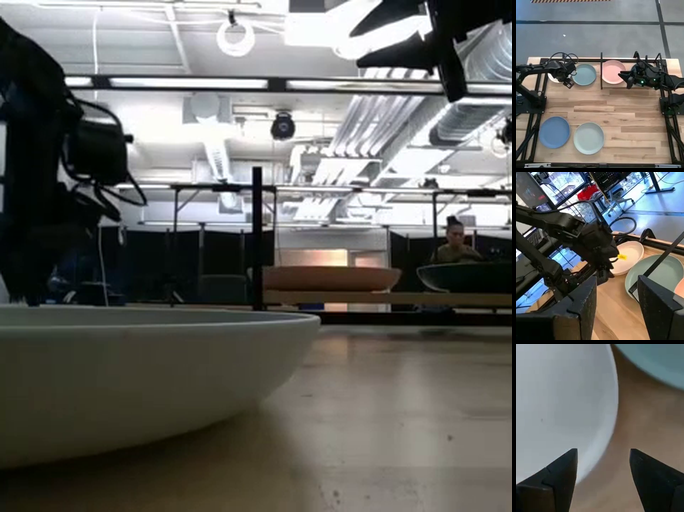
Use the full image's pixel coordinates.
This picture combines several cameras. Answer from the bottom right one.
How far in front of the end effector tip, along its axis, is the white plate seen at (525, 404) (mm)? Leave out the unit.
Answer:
44
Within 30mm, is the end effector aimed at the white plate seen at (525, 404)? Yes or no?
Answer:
No.
